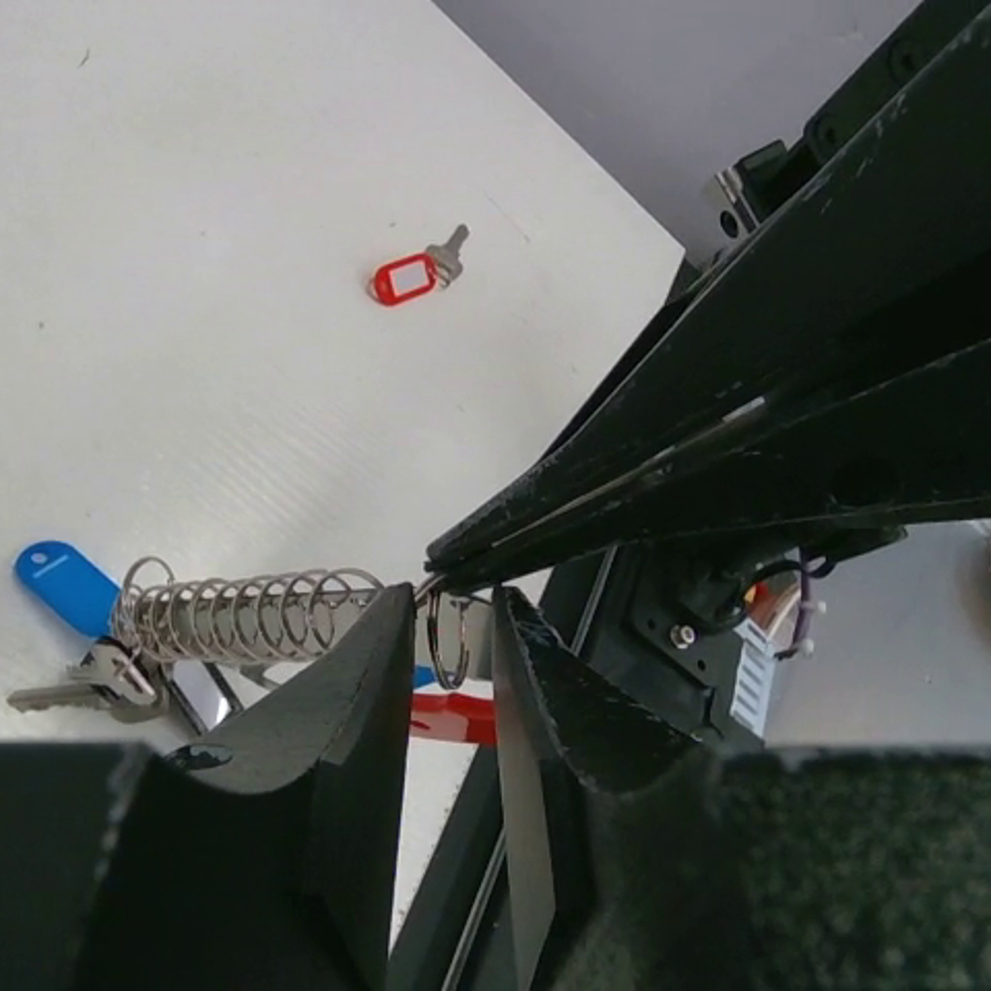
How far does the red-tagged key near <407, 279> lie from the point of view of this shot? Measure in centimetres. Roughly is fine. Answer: 45 centimetres.
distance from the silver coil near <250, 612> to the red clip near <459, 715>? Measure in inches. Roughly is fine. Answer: 3 inches.
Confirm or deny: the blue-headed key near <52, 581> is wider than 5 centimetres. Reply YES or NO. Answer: NO.
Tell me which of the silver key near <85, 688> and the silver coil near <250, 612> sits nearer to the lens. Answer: The silver coil.
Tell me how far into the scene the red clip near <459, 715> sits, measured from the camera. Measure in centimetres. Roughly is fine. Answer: 24 centimetres.
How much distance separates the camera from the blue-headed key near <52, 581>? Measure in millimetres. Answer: 289 millimetres.
